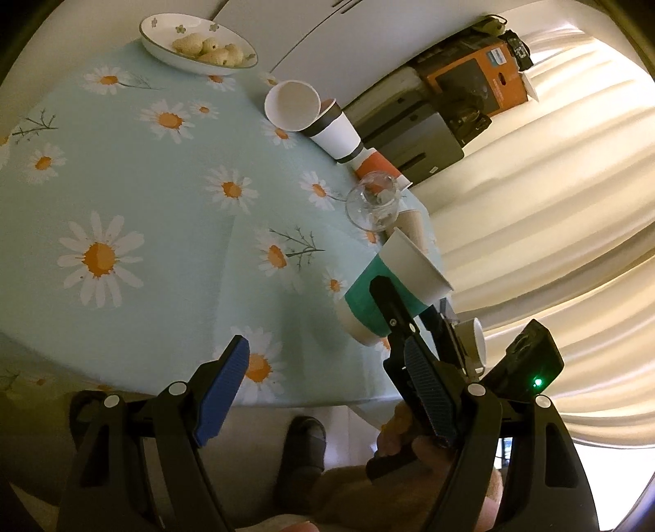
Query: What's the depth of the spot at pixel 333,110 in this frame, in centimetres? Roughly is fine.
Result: 30 cm
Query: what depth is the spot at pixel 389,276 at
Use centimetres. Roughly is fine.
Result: 19 cm
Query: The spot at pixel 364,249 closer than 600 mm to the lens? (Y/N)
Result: Y
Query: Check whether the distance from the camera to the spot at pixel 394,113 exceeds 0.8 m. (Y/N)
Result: Y
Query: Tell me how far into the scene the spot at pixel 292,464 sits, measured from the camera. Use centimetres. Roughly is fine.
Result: 47 cm
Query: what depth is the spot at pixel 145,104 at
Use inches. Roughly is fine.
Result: 6 in
